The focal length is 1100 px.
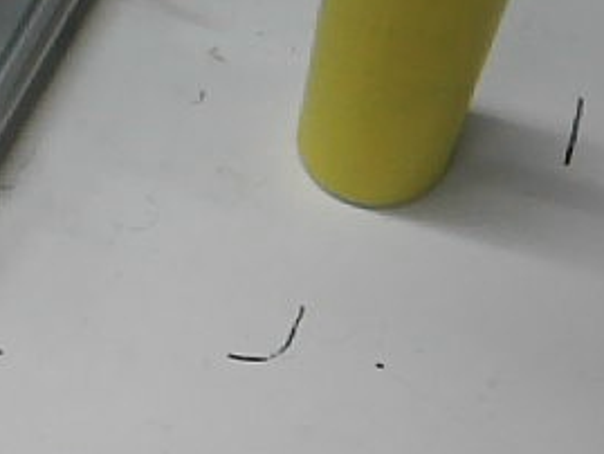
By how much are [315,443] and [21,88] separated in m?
0.185

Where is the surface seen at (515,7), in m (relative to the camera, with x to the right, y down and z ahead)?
(0.097, -0.099, 0.531)

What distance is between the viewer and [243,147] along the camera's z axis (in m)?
0.467

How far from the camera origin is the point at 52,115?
1.522ft

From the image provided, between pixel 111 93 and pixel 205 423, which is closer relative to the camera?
pixel 205 423

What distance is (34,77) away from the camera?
473mm

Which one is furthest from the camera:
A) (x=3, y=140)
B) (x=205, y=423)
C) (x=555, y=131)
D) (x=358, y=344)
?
(x=555, y=131)

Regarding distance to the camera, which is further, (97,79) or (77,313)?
(97,79)

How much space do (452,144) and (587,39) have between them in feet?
0.374

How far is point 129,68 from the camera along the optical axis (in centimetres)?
48.4

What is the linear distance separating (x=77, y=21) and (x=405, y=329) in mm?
203

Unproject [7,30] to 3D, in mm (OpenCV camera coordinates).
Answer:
(-117, -78, 438)

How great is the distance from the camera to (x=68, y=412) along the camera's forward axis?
390 mm

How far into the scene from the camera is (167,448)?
38.7cm

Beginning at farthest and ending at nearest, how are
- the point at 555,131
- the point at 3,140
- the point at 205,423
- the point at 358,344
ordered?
the point at 555,131, the point at 3,140, the point at 358,344, the point at 205,423

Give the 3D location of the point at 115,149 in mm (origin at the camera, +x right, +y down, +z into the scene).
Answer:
(-78, -32, 458)

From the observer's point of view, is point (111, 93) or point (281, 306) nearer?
point (281, 306)

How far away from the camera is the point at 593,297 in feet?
1.464

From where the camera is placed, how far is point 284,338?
419mm

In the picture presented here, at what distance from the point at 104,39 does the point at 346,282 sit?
0.519 ft

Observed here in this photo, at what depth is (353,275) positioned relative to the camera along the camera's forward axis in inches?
17.28

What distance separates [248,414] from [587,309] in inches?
5.55

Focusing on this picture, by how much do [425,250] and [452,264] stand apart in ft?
0.039
